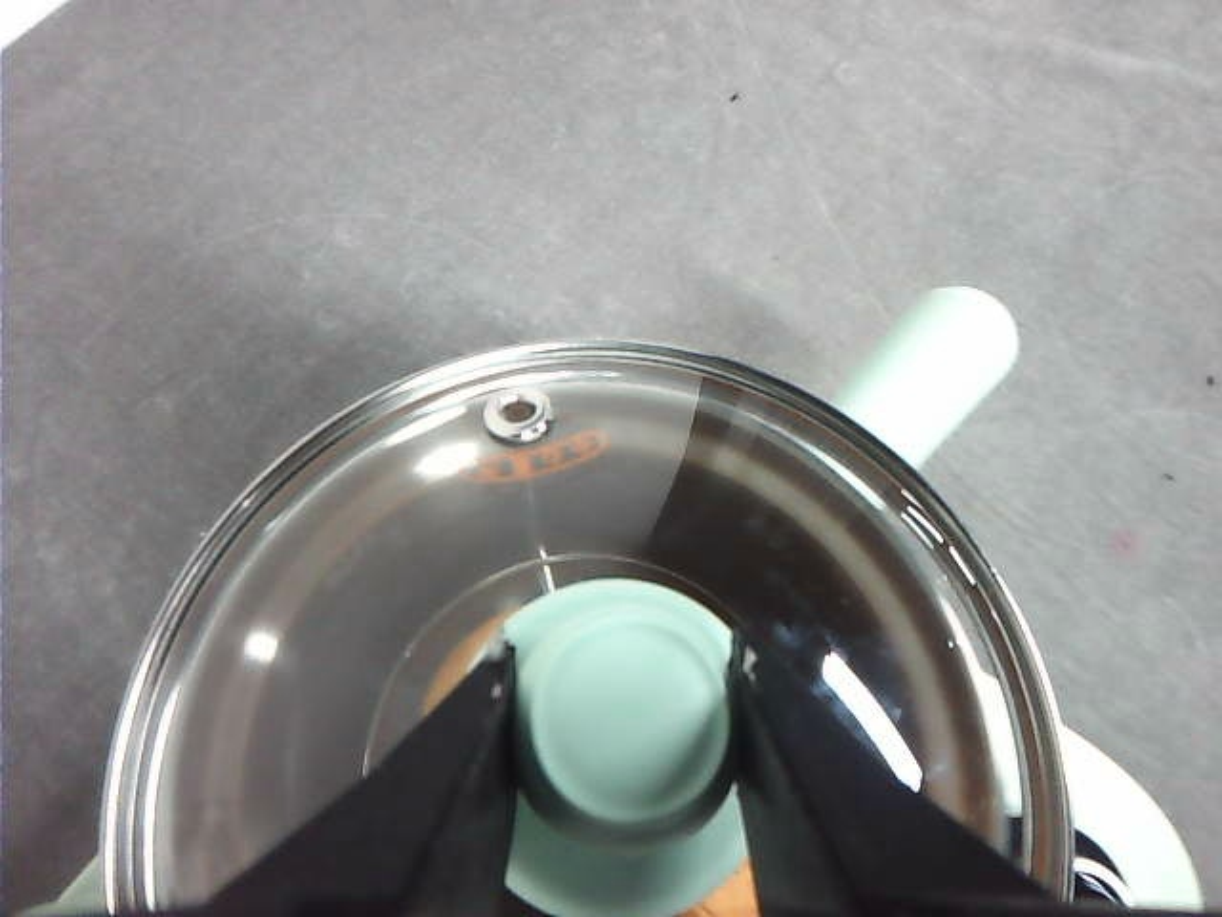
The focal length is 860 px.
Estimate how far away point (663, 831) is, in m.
0.10
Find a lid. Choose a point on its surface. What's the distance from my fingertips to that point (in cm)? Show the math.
Where the fingertips would meet: at (632, 667), depth: about 12.3 cm
Lid: at (516, 476), depth: about 17.8 cm
Forward = object depth - fingertip depth = 17.8 - 12.3 = 5.5 cm
Right of the fingertips: about -2.3 cm
Down from the fingertips: about -2.6 cm
Total distance = sqrt(forward^2 + right^2 + down^2) = sqrt(5.5^2 + (-2.3)^2 + (-2.6)^2) = 6.5 cm
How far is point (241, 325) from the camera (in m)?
0.35
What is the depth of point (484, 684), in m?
0.11
